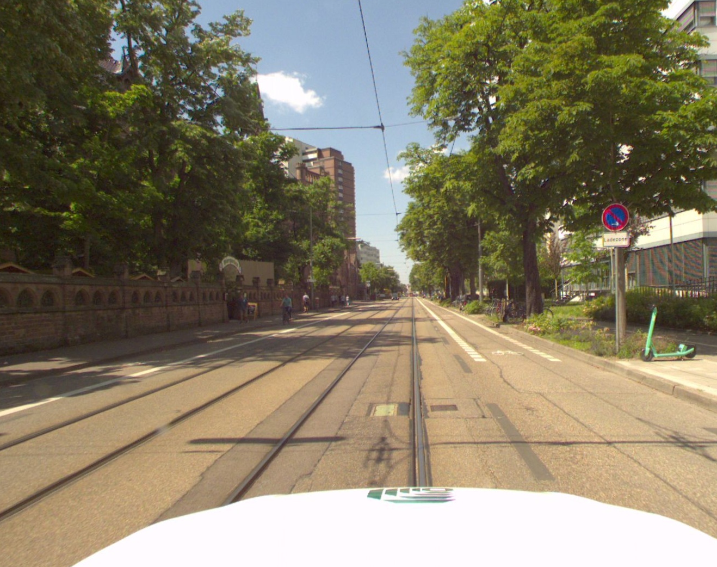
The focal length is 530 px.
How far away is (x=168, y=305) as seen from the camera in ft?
80.7

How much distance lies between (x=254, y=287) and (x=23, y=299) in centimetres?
2201

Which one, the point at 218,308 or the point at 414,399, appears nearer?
the point at 414,399

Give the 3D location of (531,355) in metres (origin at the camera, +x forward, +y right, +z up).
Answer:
(12.90, 4.37, -1.78)

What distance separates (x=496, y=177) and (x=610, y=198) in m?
10.0

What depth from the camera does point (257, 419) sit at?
22.1 feet

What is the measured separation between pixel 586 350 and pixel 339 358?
6.13 metres

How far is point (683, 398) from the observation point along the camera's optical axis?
24.5ft

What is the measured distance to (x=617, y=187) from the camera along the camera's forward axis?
12.3 metres

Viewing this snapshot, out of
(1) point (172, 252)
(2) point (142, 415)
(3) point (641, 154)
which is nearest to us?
(2) point (142, 415)

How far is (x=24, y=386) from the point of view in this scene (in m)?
11.2

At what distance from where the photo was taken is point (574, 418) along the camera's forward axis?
6346 millimetres

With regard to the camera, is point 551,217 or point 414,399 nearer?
point 414,399

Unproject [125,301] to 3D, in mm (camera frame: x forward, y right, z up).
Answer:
(21100, -8839, -672)

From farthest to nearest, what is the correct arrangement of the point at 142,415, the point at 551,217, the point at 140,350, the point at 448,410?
1. the point at 551,217
2. the point at 140,350
3. the point at 142,415
4. the point at 448,410

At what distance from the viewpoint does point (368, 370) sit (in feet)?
35.6

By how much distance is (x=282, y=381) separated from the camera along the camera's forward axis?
9.80 metres

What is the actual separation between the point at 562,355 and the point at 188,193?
2563 centimetres

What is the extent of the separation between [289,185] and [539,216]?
115 feet

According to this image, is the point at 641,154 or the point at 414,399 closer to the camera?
the point at 414,399

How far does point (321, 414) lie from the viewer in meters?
7.14

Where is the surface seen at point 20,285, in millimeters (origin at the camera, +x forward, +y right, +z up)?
(15831, -9483, -68)

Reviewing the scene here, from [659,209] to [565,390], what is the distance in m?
7.28
